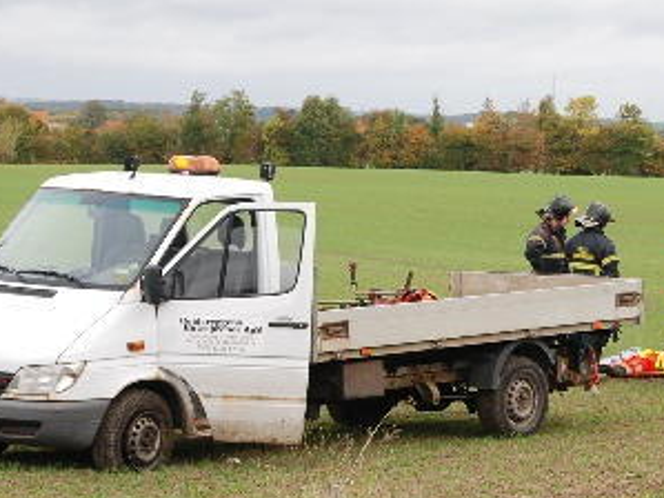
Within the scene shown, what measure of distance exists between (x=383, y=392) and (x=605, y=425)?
9.38 feet

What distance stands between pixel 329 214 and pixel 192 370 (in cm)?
4917

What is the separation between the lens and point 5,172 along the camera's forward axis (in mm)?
80283

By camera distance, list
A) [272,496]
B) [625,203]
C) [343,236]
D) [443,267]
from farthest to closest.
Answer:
[625,203], [343,236], [443,267], [272,496]

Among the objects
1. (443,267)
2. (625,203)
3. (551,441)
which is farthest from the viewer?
(625,203)

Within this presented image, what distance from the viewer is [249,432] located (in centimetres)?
1513

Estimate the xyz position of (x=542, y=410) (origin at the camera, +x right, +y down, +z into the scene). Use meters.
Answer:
(1.94, 1.48, 17.18)

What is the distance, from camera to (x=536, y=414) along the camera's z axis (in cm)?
1712

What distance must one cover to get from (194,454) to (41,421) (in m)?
1.89

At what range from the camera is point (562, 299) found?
673 inches

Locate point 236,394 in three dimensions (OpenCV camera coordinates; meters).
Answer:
(-0.76, 1.16, 14.99)

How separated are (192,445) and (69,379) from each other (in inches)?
86.6

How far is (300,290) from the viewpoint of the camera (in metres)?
15.2

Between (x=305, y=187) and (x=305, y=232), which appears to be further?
(x=305, y=187)

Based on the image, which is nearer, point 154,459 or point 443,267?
point 154,459

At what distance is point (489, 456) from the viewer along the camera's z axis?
15.7 meters

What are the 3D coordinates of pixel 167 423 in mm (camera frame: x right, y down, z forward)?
(-1268, 1353, 14674)

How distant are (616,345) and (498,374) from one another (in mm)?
9581

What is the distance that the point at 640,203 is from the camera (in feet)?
241

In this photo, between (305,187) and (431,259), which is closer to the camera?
(431,259)

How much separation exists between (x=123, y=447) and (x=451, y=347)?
3289mm

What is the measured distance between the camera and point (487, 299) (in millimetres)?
16368

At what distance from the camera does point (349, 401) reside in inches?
637
